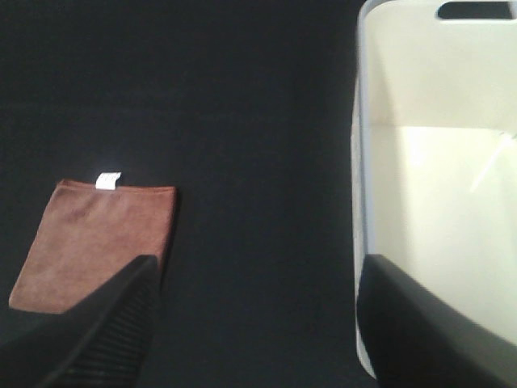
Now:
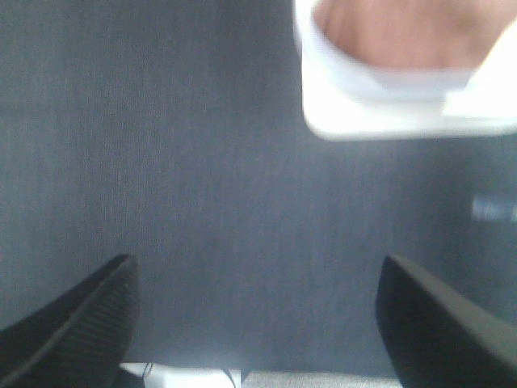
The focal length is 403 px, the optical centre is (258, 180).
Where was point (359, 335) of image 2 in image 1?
out of view
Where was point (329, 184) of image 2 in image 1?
out of view
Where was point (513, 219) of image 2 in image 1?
out of view
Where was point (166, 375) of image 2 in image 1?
out of view
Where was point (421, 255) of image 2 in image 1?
out of view
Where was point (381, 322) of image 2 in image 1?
on the gripper
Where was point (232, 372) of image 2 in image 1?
out of view
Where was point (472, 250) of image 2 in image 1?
out of view
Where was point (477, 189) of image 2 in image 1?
out of view
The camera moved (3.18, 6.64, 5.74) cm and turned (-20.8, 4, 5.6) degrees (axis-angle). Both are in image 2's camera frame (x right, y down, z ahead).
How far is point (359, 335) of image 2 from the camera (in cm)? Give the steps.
Match in image 1: out of view, so can't triangulate
Depth by eye ≈ 39.1 cm
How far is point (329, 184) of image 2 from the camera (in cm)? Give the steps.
Match in image 1: out of view, so can't triangulate
Depth by eye ≈ 41.0 cm
